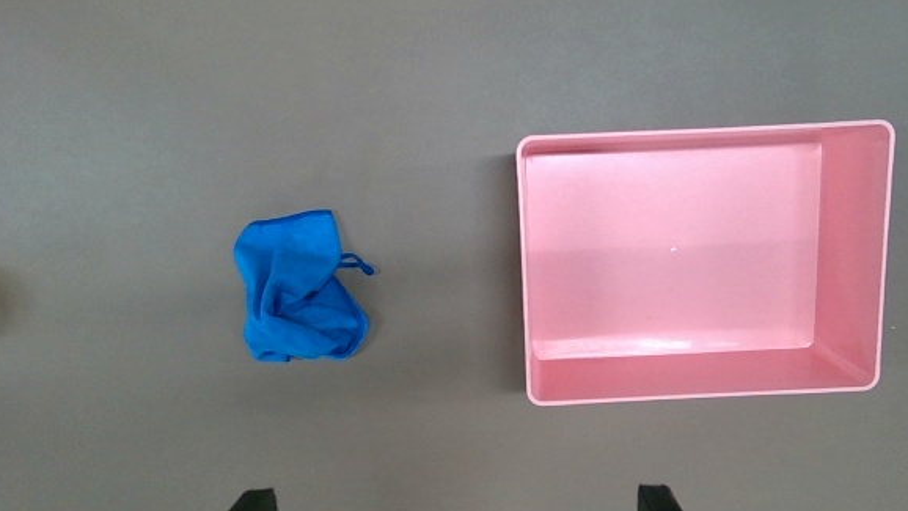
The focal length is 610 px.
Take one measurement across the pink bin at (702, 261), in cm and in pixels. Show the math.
True span ≈ 33.1 cm
Edge pixels: (523, 271), (884, 255)
Apparent span = √((884 − 523)² + (271 − 255)²) = 361 px
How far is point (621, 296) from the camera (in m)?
0.634
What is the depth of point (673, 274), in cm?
63.0
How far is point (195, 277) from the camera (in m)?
0.641
